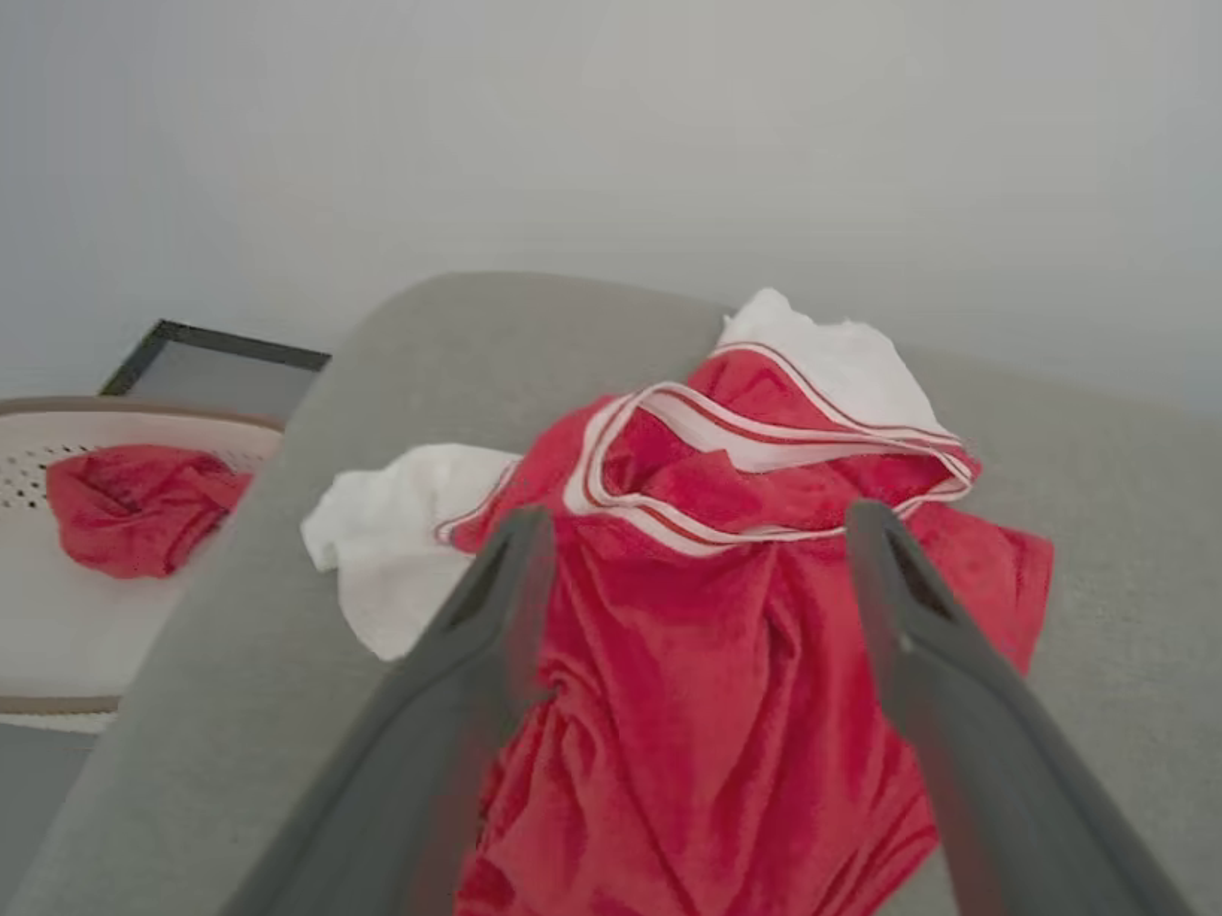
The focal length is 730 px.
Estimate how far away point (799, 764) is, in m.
0.243
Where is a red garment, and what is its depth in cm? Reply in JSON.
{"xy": [141, 497], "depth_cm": 57.0}
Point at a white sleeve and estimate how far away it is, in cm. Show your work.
Pixel: (379, 519)
Endpoints: (341, 607), (454, 445)
Size in the image = √((454 - 341)² + (607 - 445)²) = 198 px
Real size ≈ 8.2 cm
Distance = focal length × real size / size in the image = 730 × 8.2 / 198 = 30.2 cm
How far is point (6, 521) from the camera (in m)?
0.580
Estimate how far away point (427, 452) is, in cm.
32.9
